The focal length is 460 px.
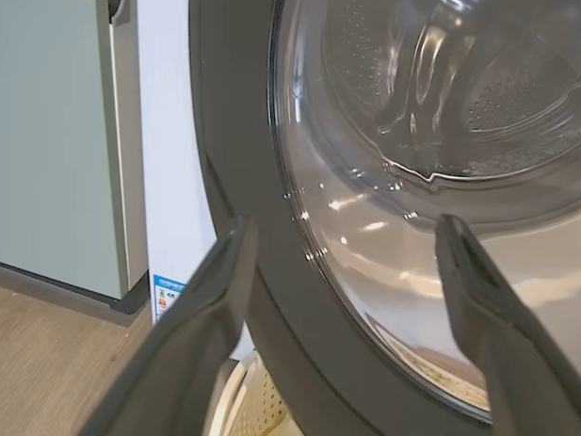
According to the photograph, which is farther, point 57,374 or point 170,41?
point 57,374

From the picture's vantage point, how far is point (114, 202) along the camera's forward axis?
1.712ft

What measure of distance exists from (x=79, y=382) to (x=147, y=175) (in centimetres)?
31.8

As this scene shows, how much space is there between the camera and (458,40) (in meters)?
0.34

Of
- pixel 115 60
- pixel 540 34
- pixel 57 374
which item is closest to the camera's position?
pixel 540 34

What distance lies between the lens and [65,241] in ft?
1.91

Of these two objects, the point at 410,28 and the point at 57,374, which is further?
the point at 57,374

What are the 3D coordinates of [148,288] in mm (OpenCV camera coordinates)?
(-187, 93, 659)

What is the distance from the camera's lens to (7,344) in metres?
0.68

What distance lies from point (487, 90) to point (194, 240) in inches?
13.21

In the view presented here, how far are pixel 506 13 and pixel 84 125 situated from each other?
0.40 m

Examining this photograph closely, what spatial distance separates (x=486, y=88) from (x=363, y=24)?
114mm

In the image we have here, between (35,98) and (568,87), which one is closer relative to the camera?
(568,87)

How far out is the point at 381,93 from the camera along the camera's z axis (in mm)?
381

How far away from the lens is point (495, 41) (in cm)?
33.1

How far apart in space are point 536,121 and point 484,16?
0.10 metres

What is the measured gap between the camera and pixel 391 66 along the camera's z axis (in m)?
0.36

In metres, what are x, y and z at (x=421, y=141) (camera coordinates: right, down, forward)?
(0.116, -0.067, 0.397)

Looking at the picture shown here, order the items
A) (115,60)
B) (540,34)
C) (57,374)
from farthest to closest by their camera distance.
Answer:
(57,374) → (115,60) → (540,34)

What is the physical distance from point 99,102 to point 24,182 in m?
0.16

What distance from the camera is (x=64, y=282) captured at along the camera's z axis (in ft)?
2.09

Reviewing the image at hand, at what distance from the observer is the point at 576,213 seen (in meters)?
0.38

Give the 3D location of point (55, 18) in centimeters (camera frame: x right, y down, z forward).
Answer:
(-20.3, -17.2, 40.1)
